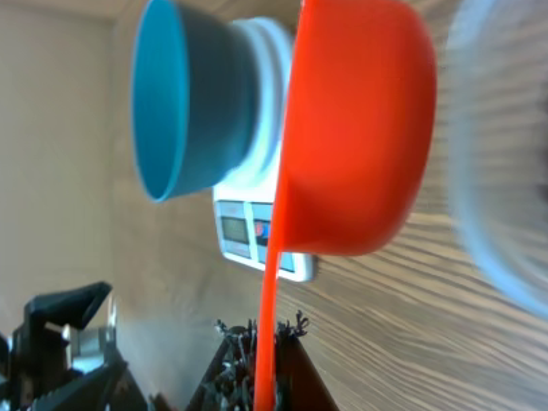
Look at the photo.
Q1. Looking at this photo, would you say the spot at (27, 399) is nearer to the camera than the spot at (190, 322)?
A1. Yes.

Q2. Depth check: is the spot at (537, 256) in front of the spot at (443, 278) from the camera's point of view?
A2. Yes.

Q3. Depth order question: does the spot at (311, 74) come after the spot at (103, 131) going away from the camera?
A3. No.

Q4. Range to the spot at (206, 54)? Reply in plain English.
A4. From the lens, the spot at (206, 54) is about 29.5 centimeters away.

Q5. I want to know how far the spot at (103, 131) is from the spot at (537, 256). Reply in plain English.
A5. As the crow flies, the spot at (103, 131) to the spot at (537, 256) is 105.2 centimeters.

Q6. Compute the norm of the vector from the spot at (27, 399) to the spot at (443, 278). Reply in plain English.
A6. Straight-line distance, the spot at (27, 399) to the spot at (443, 278): 39.0 centimeters.

